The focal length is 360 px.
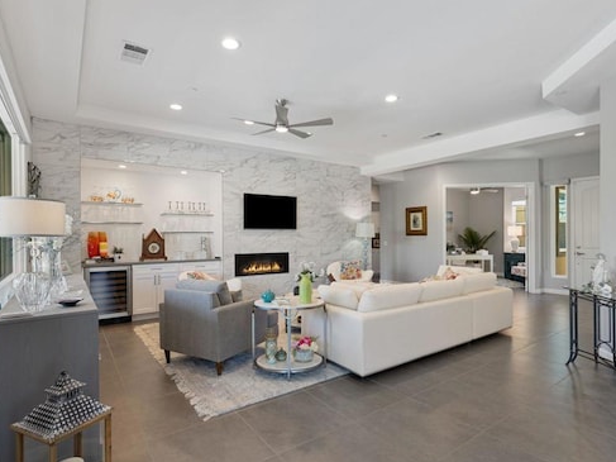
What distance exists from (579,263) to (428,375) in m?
6.34

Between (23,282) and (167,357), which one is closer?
(23,282)

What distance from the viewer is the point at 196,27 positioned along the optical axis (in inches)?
124

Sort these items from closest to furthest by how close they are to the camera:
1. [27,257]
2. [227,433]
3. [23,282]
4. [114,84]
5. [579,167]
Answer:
[23,282], [227,433], [27,257], [114,84], [579,167]

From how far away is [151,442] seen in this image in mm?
2377

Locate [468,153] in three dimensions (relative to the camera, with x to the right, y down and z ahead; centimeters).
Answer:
(291, -139, 644)

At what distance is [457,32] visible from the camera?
3161mm

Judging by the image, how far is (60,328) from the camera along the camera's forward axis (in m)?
2.04

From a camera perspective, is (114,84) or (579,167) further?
(579,167)

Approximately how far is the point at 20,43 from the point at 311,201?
537 cm

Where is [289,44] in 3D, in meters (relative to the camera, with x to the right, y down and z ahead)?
(-0.17, -1.75, 3.42)

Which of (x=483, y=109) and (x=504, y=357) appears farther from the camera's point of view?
(x=483, y=109)

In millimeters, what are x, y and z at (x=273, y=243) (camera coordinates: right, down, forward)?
(-674, 261, 7202)

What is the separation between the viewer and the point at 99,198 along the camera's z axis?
20.0 feet

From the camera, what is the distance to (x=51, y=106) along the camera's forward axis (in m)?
4.61

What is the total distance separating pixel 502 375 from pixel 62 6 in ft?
15.6

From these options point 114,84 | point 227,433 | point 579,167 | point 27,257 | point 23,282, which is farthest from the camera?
point 579,167

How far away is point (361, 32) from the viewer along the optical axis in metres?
3.19

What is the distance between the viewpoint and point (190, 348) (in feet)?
11.9

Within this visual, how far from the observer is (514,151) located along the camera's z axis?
739 centimetres

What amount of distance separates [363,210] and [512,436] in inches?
256

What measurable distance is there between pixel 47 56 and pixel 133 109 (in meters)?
1.88

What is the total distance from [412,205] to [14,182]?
7.91 meters
